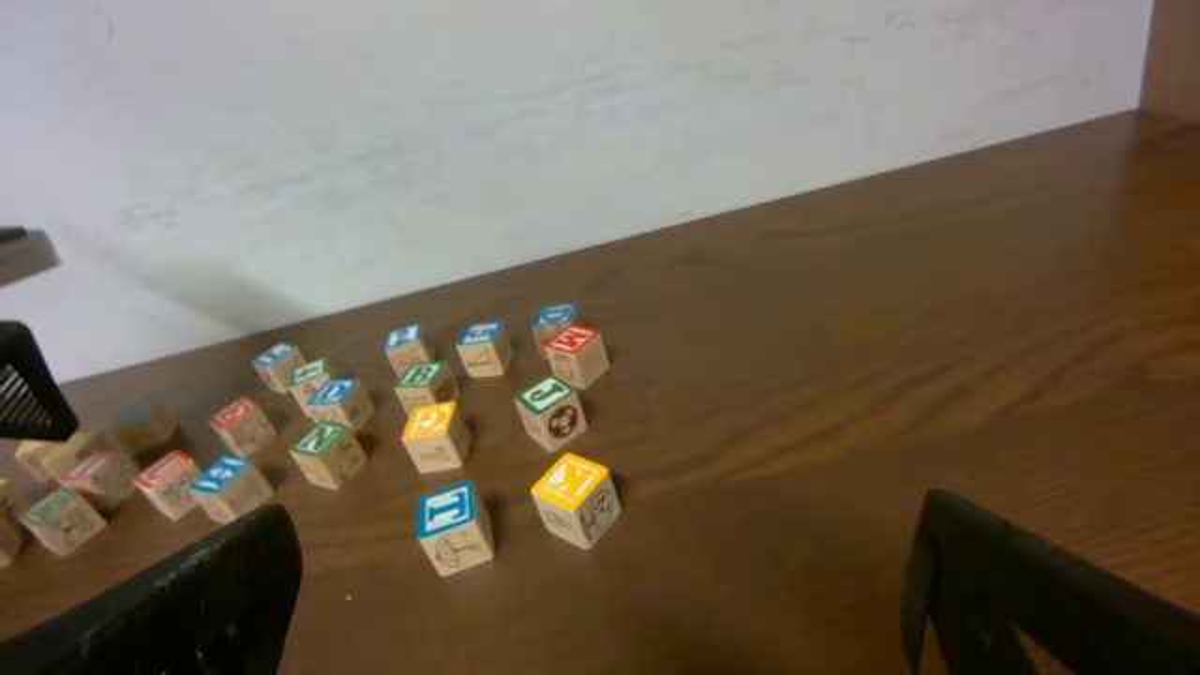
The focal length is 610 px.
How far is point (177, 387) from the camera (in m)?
0.578
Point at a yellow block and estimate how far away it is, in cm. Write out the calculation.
Position in the image: (576, 475)
Opposite edges: (551, 501), (591, 461)
Span in the image = sqrt((591 - 551)^2 + (501 - 461)^2) = 57 px
Actual span: about 2.8 cm
Depth = focal length * actual span / span in the image = 610 * 2.8 / 57 = 30.0 cm
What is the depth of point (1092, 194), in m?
0.478
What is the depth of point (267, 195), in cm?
57.6
